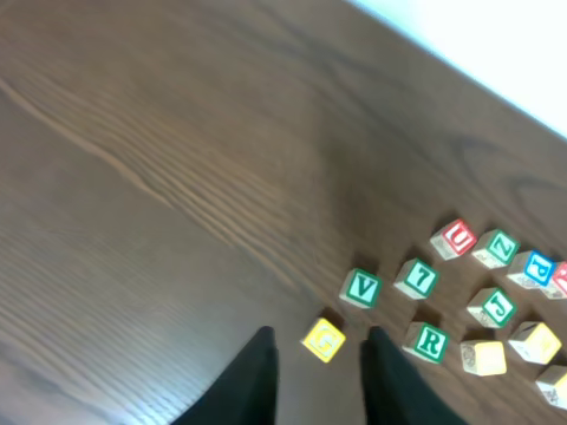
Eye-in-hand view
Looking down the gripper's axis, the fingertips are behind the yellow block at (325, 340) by 20 cm.
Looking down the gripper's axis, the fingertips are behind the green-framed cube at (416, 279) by 25 cm.
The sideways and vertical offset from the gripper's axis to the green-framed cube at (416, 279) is 10 cm right and 16 cm down.
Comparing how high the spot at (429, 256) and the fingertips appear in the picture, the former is higher.
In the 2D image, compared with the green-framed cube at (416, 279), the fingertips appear lower.
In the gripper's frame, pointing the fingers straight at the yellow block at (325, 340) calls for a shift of 1 cm right and 19 cm down.
